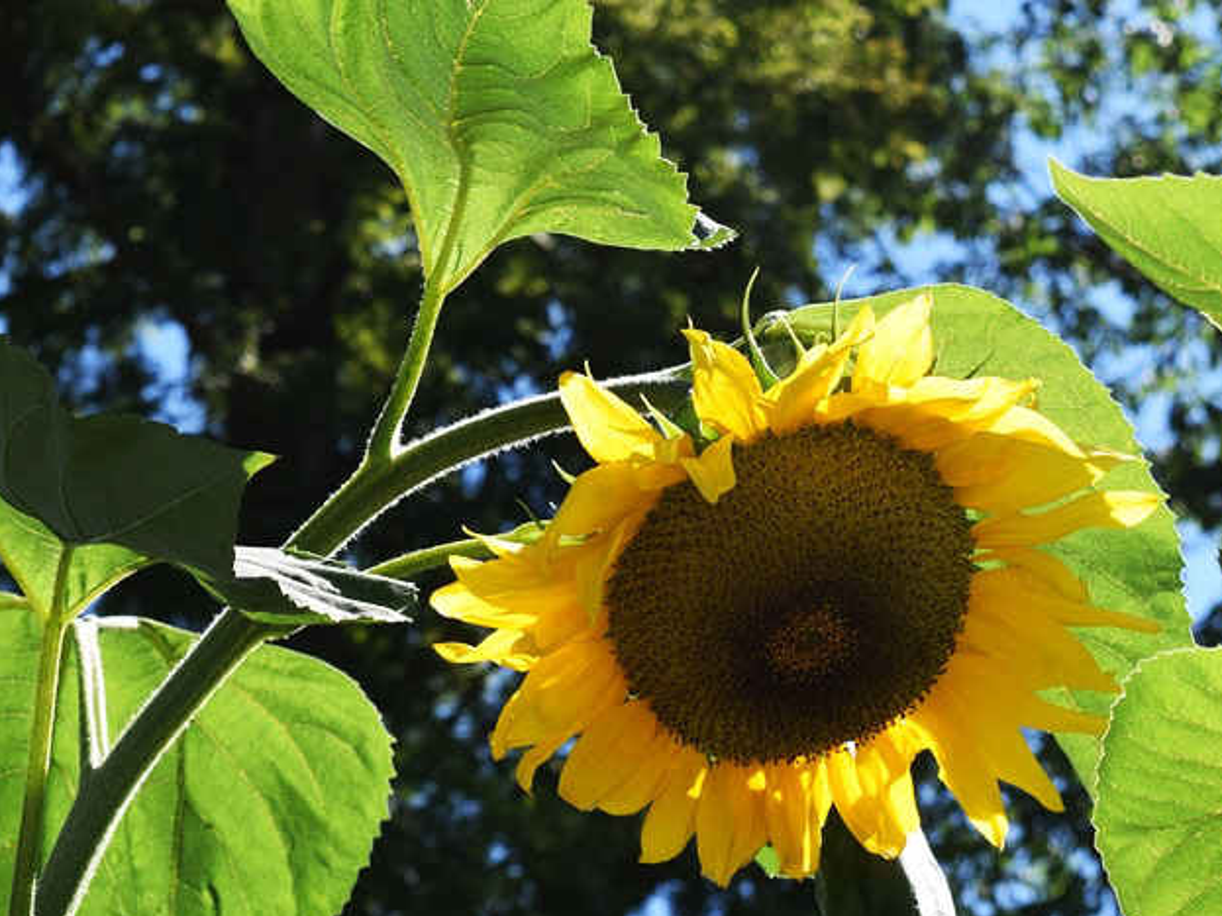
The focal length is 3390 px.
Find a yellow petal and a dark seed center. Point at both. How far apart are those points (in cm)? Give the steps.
Yellow petal: at (730, 818), depth ≈ 123.9 cm
Dark seed center: at (793, 597), depth ≈ 118.6 cm
Offset in the image plane ≈ 8.3 cm
Depth offset = 123.9 − 118.6 = 5.3 cm
Straight-line distance = √(offset in the image plane² + depth offset²) = √(8.3² + 5.3²) = 9.8 cm
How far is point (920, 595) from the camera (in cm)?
120.1
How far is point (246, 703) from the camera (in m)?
1.338
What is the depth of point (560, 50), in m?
1.144
